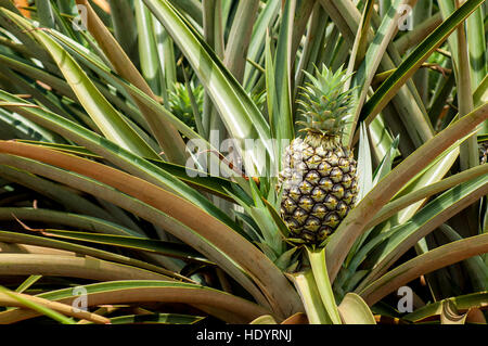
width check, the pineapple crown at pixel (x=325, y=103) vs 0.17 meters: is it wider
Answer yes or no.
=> No.
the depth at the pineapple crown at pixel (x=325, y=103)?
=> 1.189 meters from the camera.
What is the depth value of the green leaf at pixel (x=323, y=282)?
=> Looks like 1.054 meters.
